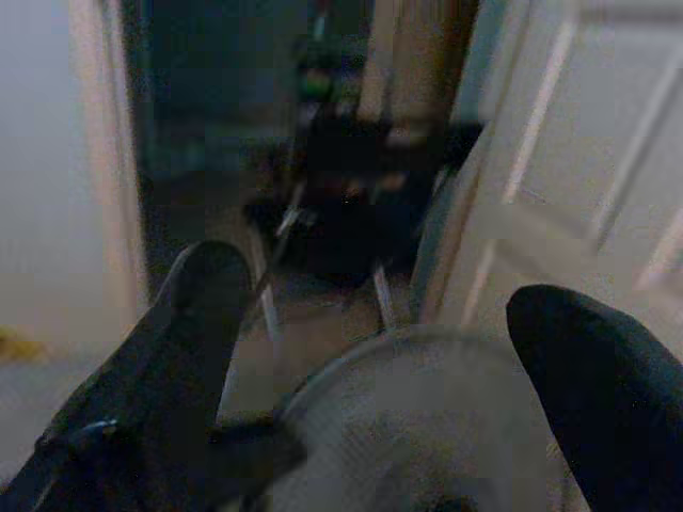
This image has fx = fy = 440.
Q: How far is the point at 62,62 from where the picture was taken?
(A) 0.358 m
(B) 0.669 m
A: (B)
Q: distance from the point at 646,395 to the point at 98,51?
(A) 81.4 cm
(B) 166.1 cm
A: (A)
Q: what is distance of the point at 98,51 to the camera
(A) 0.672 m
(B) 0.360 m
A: (A)
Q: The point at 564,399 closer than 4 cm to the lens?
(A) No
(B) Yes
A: (A)
